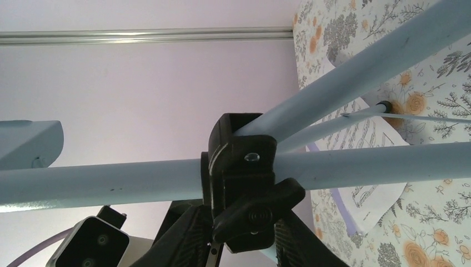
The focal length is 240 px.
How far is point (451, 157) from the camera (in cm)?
11.9
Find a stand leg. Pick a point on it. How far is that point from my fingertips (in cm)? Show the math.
Where the fingertips would meet: at (241, 220), depth ≈ 9.5 cm
Stand leg: at (406, 47), depth ≈ 7.3 cm
Ahead = object depth - fingertip depth = 7.3 - 9.5 = -2.2 cm
Right of the fingertips ≈ 5.1 cm
Down from the fingertips ≈ -6.1 cm
Distance = √(ahead² + right² + down²) = √((-2.2)² + 5.1² + (-6.1)²) = 8.2 cm
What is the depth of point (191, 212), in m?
0.086
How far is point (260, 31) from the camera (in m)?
0.771
